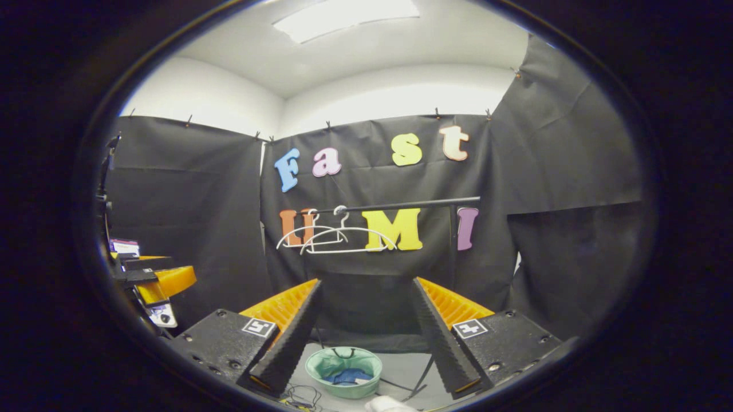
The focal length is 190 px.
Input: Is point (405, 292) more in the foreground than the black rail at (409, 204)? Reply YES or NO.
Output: NO
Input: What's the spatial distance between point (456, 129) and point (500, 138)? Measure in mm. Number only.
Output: 318
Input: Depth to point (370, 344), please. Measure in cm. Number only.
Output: 103.7
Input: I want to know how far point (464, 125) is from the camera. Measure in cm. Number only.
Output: 103.0
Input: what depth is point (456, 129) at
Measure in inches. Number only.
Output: 41.0
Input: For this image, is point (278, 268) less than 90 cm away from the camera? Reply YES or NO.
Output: NO
